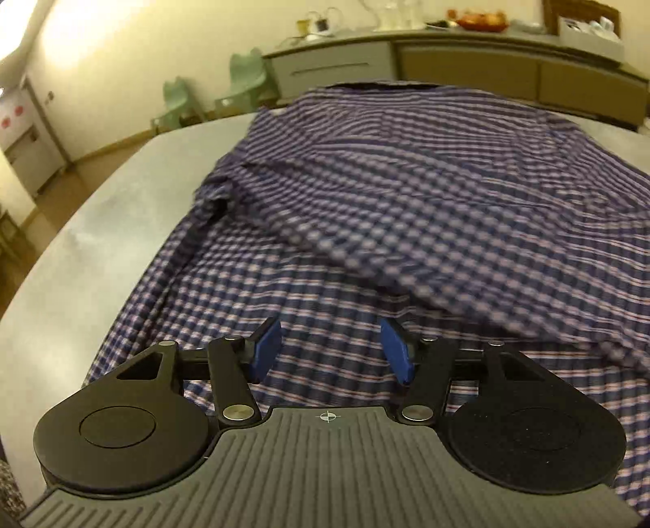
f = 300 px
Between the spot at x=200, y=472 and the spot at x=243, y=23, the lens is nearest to the spot at x=200, y=472.
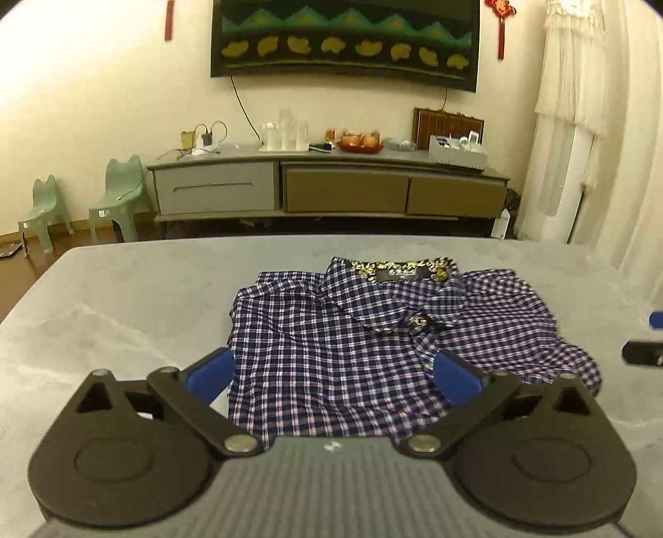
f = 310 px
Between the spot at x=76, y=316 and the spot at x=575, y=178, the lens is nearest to the spot at x=76, y=316.
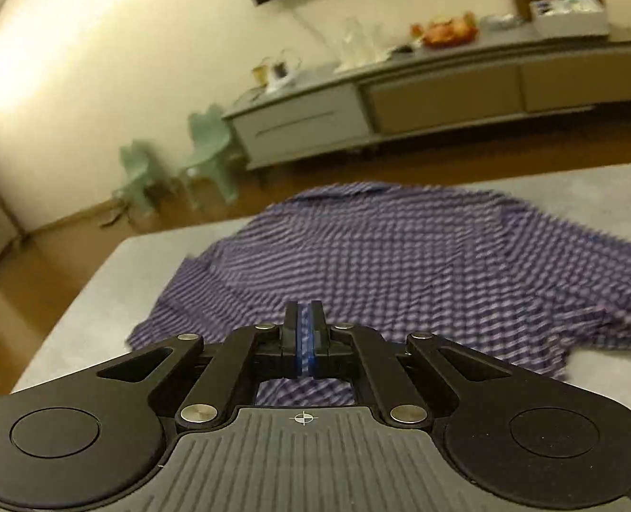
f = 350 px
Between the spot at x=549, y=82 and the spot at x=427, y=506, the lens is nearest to the spot at x=427, y=506.
